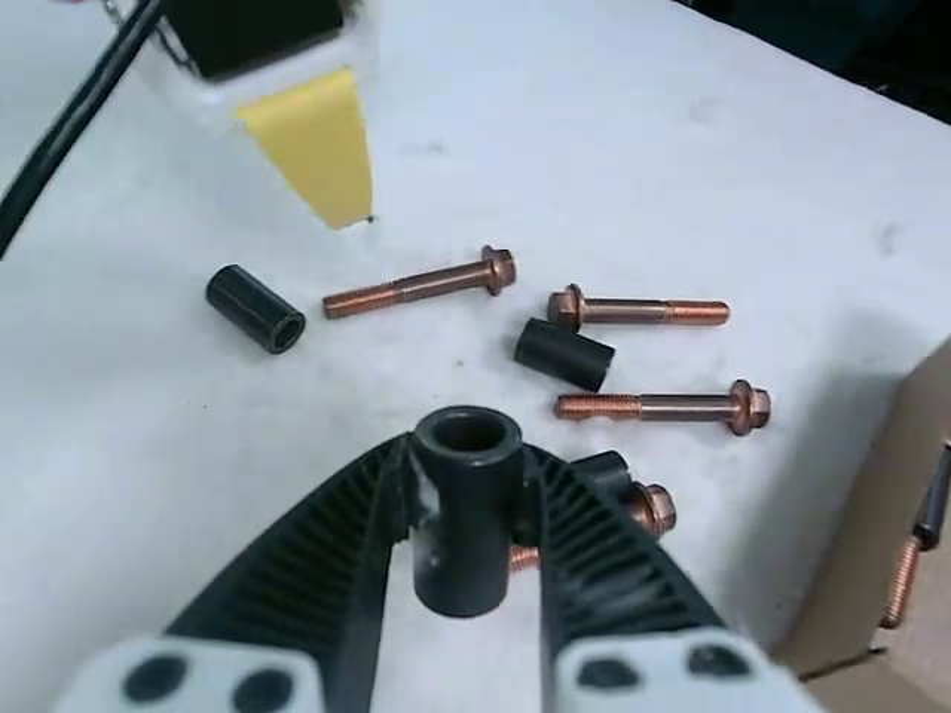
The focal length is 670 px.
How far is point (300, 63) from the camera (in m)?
0.134
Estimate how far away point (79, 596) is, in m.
0.185
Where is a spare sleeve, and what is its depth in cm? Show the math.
Location: (254, 308)
Edge pixels: (214, 276), (294, 340)
Apparent size = √((294 − 214)² + (340 − 276)²) = 102 px
Real size ≈ 3.5 cm
Depth = focal length × real size ÷ apparent size = 670 × 3.5 ÷ 102 = 23.0 cm
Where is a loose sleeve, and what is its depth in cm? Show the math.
Location: (565, 354)
Edge pixels: (519, 336), (607, 372)
Apparent size = √((607 − 519)² + (372 − 336)²) = 95 px
Real size ≈ 3.3 cm
Depth = focal length × real size ÷ apparent size = 670 × 3.3 ÷ 95 = 23.3 cm
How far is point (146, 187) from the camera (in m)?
0.277
